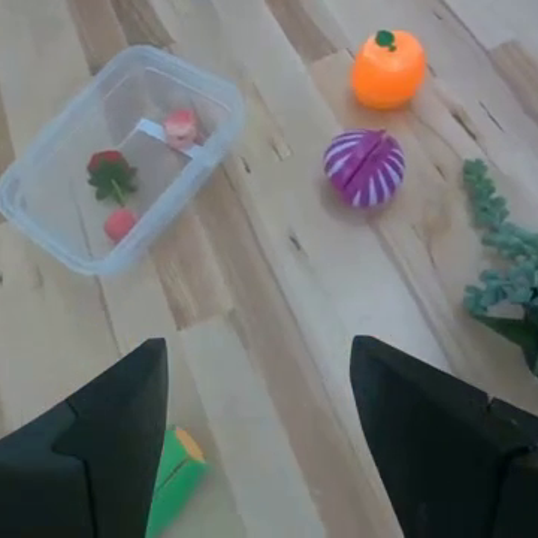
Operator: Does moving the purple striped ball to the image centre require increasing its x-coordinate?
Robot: no
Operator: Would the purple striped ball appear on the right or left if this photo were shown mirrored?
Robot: left
